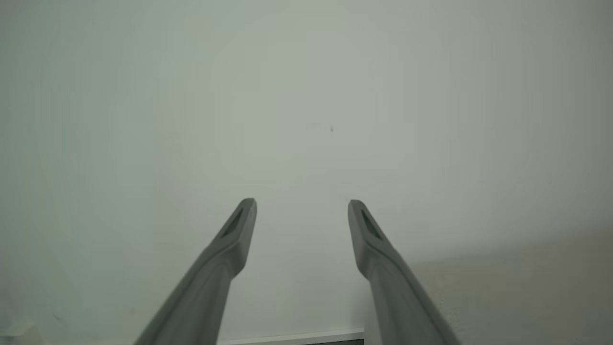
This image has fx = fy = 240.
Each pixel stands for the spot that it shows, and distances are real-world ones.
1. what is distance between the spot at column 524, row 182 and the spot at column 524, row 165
0.039 metres
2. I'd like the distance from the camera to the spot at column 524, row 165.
0.481 metres
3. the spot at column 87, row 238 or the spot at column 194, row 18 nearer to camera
The spot at column 194, row 18
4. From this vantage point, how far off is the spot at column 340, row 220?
0.537 metres
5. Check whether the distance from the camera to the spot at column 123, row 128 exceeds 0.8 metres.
No
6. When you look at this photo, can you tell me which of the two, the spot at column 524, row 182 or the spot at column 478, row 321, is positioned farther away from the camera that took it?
The spot at column 524, row 182
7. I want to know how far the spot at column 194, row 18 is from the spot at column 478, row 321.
0.661 metres
